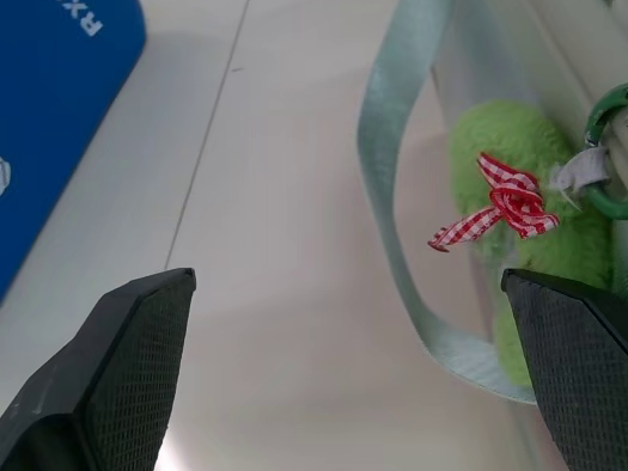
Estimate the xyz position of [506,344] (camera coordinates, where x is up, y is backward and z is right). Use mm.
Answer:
(-25, -107, 44)

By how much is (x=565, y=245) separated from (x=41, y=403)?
0.314 feet

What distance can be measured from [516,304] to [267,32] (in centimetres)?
37.0

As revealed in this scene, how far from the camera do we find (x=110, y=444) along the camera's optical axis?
0.204ft

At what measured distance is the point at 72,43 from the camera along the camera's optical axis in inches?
14.78

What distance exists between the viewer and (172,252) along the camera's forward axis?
31.3 centimetres

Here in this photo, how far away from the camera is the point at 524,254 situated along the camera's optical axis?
104mm

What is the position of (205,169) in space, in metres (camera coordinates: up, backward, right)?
(0.048, -0.344, -0.079)

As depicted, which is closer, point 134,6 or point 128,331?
point 128,331

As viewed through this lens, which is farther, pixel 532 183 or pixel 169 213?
pixel 169 213

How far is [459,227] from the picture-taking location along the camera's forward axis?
116mm

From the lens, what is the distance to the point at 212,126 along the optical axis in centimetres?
36.6

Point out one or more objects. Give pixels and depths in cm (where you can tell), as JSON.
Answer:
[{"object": "green plush keychain", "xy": [520, 189], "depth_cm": 10.4}, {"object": "pale green strap", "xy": [379, 153]}]

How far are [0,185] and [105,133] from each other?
102mm

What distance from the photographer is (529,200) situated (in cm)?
10.2

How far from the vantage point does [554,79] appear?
0.354 feet

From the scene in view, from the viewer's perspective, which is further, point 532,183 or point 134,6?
point 134,6

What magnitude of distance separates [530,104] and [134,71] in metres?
0.409
